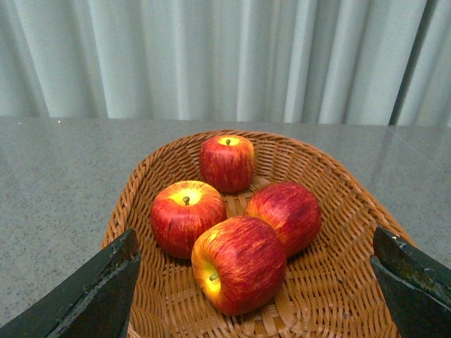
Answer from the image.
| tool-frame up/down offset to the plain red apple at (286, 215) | Down by 0.082 m |
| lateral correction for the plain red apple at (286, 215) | Right by 0.043 m |
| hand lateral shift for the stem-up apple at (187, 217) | Left by 0.041 m |
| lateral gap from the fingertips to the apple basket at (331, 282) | Right by 0.086 m |
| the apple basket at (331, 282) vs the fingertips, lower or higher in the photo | Lower |
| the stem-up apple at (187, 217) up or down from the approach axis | Down |
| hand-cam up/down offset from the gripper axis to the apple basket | Down by 0.140 m |
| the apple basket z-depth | 0.249 m |
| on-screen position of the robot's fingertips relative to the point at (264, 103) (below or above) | Below |
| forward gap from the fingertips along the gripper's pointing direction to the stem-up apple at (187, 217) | 0.108 m |
